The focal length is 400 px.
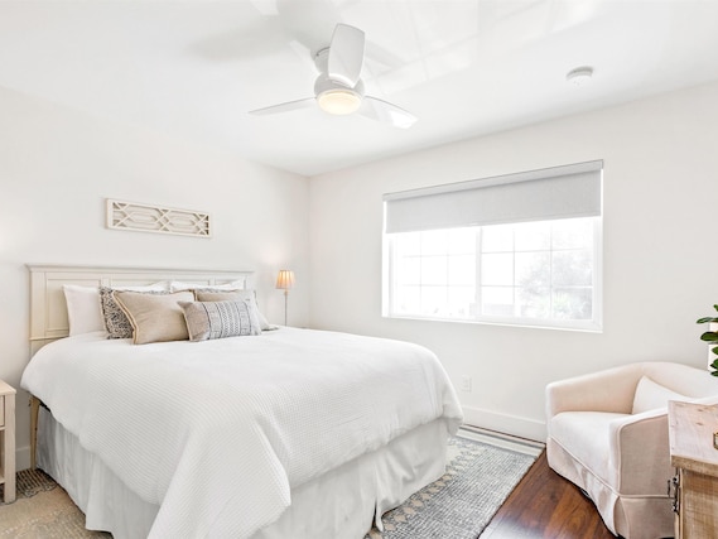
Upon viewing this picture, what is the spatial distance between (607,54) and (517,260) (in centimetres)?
153

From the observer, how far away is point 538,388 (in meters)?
2.96

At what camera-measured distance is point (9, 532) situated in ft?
6.36

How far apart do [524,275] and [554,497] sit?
5.13ft

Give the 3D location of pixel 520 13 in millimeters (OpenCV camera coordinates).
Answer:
(717, -1134, 1752)

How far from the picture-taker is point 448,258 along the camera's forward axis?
3.61m

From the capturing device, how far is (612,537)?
1.82 metres

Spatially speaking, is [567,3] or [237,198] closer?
[567,3]

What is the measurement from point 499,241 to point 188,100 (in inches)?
99.5

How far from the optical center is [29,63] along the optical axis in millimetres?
2286

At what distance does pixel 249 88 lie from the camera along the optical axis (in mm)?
2515

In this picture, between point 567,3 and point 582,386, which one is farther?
point 582,386

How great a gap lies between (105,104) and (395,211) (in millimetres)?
2408

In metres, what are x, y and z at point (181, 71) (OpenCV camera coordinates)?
(-1.01, -1.13, 2.32)

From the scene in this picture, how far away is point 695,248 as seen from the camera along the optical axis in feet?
7.80

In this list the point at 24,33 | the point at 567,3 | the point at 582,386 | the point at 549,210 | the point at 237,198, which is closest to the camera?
the point at 567,3

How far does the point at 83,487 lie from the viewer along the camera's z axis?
2047mm

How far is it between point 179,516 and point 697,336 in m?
2.85

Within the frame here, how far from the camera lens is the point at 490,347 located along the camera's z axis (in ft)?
10.5

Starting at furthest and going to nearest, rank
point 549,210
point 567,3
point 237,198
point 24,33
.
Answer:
point 237,198, point 549,210, point 24,33, point 567,3

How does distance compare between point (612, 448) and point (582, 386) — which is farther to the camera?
point (582, 386)

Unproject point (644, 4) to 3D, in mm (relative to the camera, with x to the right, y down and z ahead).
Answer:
(1234, -1146, 1694)

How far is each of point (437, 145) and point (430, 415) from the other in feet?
7.58
